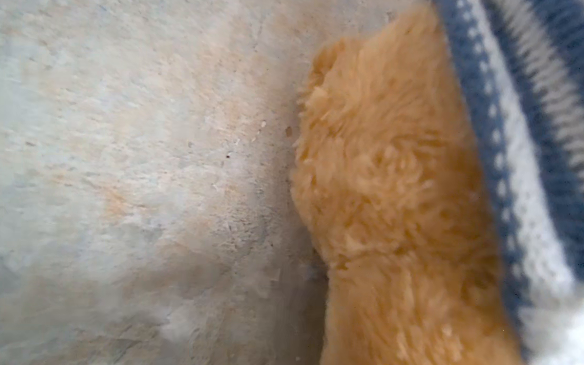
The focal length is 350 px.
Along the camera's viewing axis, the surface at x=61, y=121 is 9.1cm out.
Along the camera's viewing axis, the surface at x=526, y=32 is 7.2cm out.
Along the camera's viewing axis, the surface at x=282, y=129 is 13.6cm out.
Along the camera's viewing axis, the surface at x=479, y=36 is 7.7cm out.
